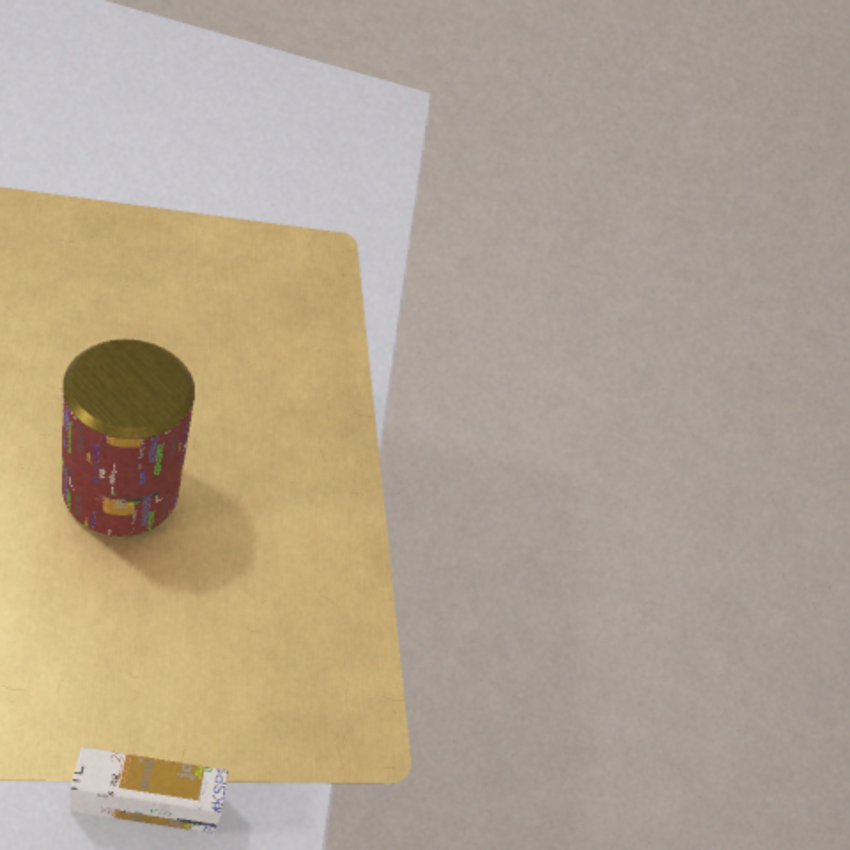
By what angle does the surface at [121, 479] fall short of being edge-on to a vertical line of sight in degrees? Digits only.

0

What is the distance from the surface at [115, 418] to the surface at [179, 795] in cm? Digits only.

20.1

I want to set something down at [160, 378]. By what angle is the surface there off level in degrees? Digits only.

0

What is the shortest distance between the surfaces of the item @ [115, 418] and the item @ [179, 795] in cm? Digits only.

14.6

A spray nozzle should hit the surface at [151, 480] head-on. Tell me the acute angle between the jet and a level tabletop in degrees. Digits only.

0

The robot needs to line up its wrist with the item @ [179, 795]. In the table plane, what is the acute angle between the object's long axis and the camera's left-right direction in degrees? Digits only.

2

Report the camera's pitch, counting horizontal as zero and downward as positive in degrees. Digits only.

48

